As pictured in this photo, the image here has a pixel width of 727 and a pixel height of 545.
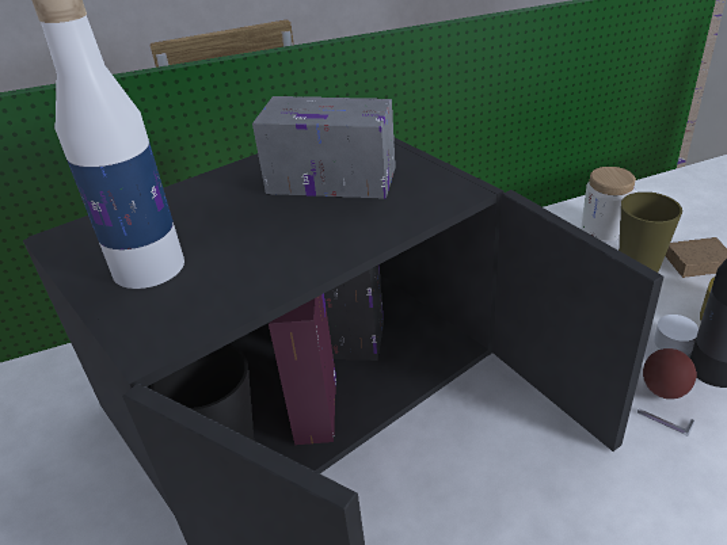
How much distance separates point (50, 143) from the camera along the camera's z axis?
102.6 centimetres

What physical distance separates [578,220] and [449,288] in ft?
1.10

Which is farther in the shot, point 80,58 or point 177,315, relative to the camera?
point 177,315

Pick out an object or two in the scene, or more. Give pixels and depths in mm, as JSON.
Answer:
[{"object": "box", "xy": [697, 256], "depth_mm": 880}, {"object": "cap", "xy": [676, 332], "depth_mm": 759}, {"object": "ball", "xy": [669, 373], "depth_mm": 680}]

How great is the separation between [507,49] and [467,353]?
68.8cm

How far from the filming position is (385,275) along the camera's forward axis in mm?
915

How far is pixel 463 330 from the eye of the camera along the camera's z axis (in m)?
0.81

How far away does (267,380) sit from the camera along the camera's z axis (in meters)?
0.78

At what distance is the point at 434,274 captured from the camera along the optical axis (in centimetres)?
81.3

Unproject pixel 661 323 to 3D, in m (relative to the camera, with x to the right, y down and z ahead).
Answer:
(0.368, 0.063, 0.775)

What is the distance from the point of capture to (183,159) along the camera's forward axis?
3.644 feet

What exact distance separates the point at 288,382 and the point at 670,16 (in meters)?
1.17

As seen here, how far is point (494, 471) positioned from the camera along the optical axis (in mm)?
661

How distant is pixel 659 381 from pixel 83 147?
596 mm

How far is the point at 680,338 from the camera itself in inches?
29.58

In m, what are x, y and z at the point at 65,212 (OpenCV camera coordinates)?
(-0.468, -0.096, 1.091)
